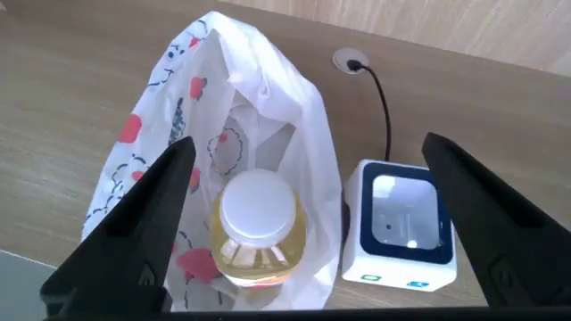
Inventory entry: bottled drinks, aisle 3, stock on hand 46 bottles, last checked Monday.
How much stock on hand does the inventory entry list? The entry lists 46 bottles on hand.
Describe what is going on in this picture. A robot gripper's two black fingers are seen over a wooden surface. An open white plastic bag with red and dark printed designs holds a bottle of yellowish liquid with a white cap. To its right is a white box-shaped device with a dark blue frame, next to a black cable that goes into a round hole in the surface.
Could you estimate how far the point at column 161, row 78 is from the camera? 0.262 m
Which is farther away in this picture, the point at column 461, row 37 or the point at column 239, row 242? the point at column 461, row 37
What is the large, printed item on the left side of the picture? It is an open white plastic bag.
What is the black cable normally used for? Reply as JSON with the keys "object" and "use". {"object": "black cable", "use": "carrying power or data to a device"}
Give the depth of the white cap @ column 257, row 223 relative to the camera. 0.147 m
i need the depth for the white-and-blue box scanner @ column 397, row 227 0.274 m
